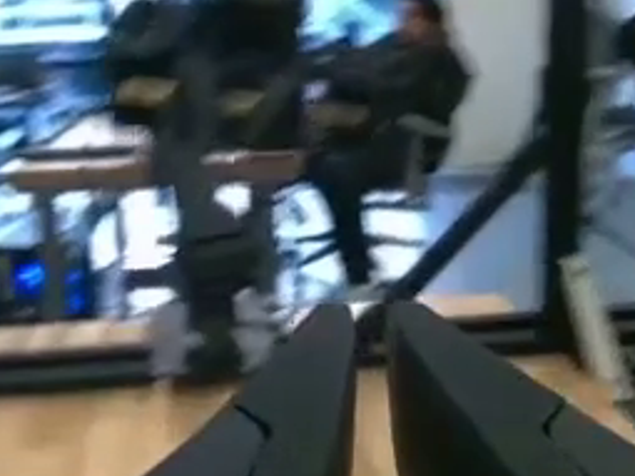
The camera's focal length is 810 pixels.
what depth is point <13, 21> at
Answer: 405.1cm
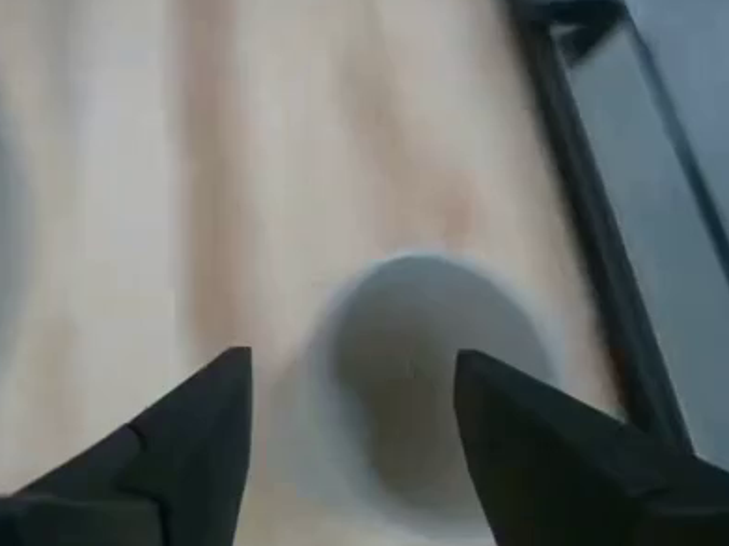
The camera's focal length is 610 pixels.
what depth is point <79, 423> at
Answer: 22.0cm
